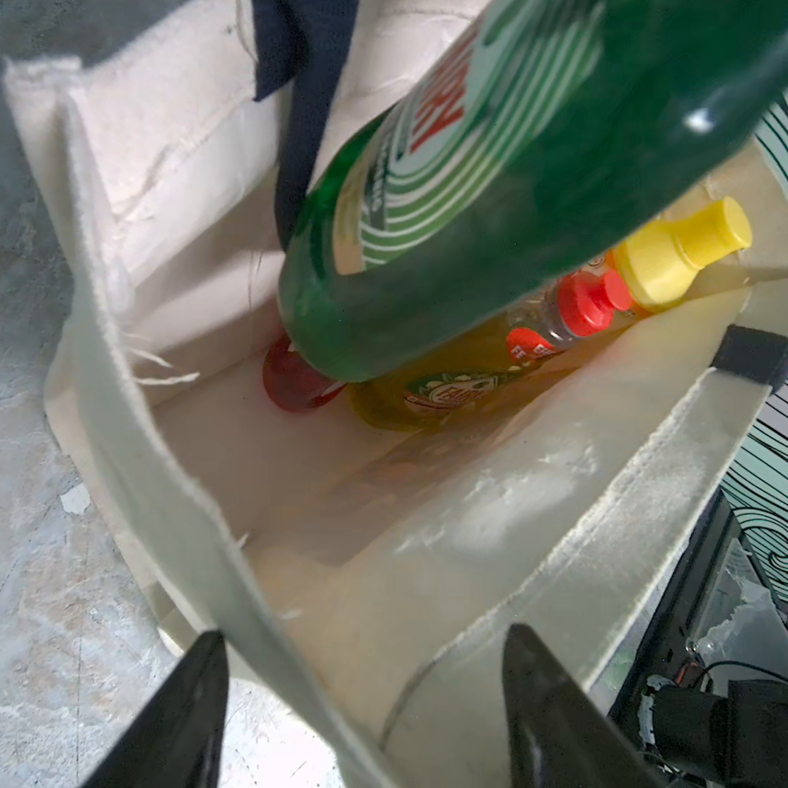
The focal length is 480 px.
| wrist-cam end effector alignment to the dark green dish soap bottle at column 504, row 180 | 2.9 cm right; 7.7 cm up |
| approach-axis distance from the jaw tips to the dark green dish soap bottle at column 504, row 180 | 4.2 cm |
